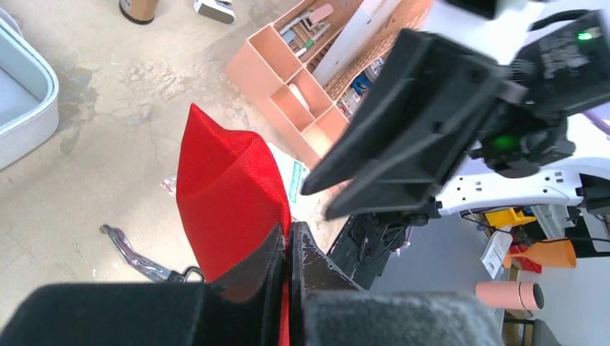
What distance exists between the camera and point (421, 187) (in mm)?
208

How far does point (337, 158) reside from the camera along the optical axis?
0.19 metres

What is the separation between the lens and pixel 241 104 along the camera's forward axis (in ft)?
1.70

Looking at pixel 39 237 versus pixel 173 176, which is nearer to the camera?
pixel 39 237

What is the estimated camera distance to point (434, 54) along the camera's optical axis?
0.605 feet

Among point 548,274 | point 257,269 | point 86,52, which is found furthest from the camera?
point 548,274

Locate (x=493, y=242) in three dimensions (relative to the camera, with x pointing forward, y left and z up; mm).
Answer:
(912, -546, -197)

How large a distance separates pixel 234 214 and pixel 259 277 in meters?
0.08

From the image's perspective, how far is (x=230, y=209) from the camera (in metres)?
0.17

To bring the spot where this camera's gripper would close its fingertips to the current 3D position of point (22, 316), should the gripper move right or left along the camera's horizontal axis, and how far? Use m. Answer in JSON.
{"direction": "left", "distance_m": 0.023}

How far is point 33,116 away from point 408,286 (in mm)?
662

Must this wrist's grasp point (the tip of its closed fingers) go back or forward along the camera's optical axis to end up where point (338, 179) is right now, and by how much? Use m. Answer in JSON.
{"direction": "forward", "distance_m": 0.056}

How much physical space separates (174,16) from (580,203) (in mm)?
661

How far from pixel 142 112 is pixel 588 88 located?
459 millimetres

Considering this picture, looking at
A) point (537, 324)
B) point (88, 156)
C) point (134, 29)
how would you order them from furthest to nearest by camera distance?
point (537, 324) > point (134, 29) > point (88, 156)

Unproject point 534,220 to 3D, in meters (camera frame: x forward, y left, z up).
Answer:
(0.967, -0.710, -0.139)

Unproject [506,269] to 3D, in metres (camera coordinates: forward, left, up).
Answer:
(0.953, -0.614, -0.290)

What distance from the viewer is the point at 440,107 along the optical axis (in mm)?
173

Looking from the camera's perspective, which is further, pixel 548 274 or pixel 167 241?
pixel 548 274

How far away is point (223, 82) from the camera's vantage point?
0.51m

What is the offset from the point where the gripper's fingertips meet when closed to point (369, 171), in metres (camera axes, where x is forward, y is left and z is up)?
(0.028, -0.042, 0.028)

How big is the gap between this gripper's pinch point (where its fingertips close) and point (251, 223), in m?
0.03

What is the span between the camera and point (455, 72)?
0.560 feet

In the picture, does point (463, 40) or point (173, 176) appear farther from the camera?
point (173, 176)

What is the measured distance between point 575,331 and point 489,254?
1.74 metres

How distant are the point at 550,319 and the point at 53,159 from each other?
276.1 cm

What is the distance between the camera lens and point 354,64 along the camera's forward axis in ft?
2.05
